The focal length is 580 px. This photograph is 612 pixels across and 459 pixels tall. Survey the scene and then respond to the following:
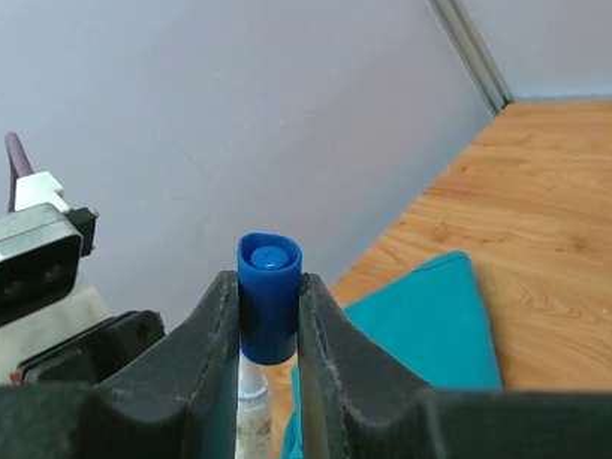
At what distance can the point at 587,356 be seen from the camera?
0.51m

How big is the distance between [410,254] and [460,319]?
19.7 centimetres

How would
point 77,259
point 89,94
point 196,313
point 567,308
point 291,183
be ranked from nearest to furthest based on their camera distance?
point 196,313, point 77,259, point 567,308, point 89,94, point 291,183

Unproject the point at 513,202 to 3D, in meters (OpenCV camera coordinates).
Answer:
(0.256, -0.034, 0.730)

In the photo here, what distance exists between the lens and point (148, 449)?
4.5cm

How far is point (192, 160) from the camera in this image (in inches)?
30.21

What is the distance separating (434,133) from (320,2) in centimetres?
28.0

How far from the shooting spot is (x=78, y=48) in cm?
67.8

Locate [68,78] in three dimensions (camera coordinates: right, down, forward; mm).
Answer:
(-287, -182, 679)

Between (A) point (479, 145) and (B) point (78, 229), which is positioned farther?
(A) point (479, 145)

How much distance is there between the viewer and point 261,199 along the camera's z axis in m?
0.82

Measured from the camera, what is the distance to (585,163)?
2.313ft

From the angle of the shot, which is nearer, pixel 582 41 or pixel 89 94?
pixel 89 94

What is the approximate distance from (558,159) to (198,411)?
76.2 centimetres

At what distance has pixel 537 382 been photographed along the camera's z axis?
1.704 feet

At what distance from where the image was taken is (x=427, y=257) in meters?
0.75

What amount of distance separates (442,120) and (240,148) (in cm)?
34.8

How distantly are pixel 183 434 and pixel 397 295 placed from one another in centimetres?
62.2

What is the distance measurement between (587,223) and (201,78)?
0.49 m

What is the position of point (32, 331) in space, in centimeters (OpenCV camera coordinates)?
(-11.6, 4.3, 24.2)

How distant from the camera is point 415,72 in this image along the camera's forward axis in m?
0.90

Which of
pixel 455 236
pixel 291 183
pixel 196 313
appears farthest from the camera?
pixel 291 183

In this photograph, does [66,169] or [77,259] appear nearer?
[77,259]
